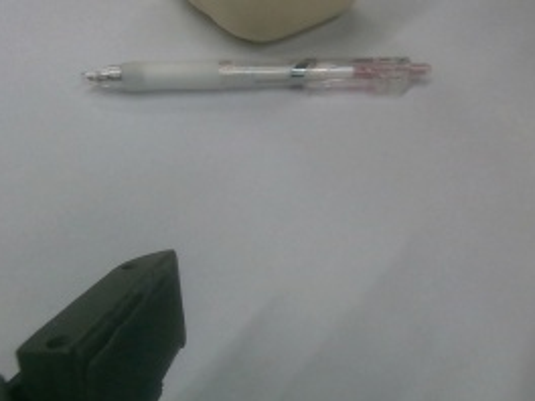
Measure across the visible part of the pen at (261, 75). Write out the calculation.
Physical span ≈ 15.2 cm
Endpoints: (86, 75), (428, 75)
Span in pixels = 428 − 86 = 342 px
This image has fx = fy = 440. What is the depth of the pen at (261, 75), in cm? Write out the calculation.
Depth = focal length × physical span ÷ span in pixels = 440 × 15.2 ÷ 342 = 19.6 cm
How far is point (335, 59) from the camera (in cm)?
19.7
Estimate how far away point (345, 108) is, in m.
0.19
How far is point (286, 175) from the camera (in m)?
0.17
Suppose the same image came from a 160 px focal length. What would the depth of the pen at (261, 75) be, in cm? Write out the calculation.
Depth = focal length × physical span ÷ span in pixels = 160 × 15.2 ÷ 342 = 7.1 cm
